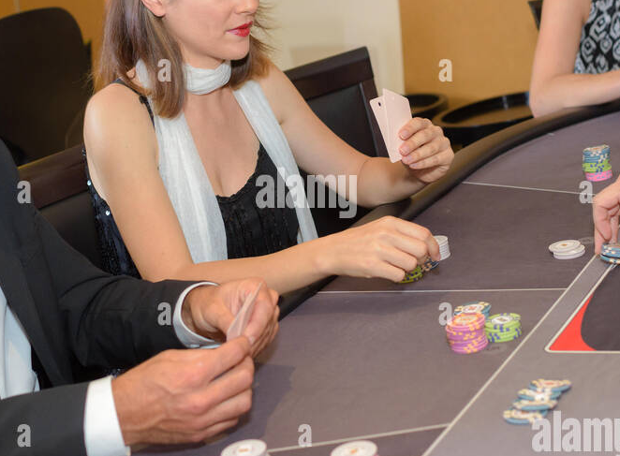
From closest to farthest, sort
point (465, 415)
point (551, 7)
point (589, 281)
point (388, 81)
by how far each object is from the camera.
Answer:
point (465, 415)
point (589, 281)
point (551, 7)
point (388, 81)

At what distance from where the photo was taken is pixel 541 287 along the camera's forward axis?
157 centimetres

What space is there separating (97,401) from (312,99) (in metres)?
1.72

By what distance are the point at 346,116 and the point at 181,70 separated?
32.0 inches

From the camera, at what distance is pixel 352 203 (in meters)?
2.57

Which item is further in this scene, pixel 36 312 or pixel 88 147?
pixel 88 147

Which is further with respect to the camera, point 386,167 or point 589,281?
point 386,167

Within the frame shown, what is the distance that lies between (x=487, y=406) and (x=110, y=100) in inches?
46.4

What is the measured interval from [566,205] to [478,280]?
394mm

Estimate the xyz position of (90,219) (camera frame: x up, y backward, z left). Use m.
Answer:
(0.02, -2.18, 0.45)

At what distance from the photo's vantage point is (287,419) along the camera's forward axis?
129cm

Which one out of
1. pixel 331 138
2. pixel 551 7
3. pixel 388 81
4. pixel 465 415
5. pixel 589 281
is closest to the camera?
pixel 465 415

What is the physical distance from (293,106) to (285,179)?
200mm

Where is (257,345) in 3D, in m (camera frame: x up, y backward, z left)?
(-0.16, -1.43, 0.07)

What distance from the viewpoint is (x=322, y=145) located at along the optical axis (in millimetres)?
2541

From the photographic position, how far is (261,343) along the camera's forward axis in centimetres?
145

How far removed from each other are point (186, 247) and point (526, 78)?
3.10 m

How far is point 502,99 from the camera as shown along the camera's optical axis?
159 inches

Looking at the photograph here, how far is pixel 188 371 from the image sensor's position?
4.06 ft

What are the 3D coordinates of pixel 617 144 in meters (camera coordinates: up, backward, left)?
(0.18, -2.33, -0.67)

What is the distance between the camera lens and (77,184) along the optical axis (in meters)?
2.15

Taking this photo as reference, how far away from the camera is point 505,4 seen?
4.73 metres

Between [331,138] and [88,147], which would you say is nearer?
[88,147]
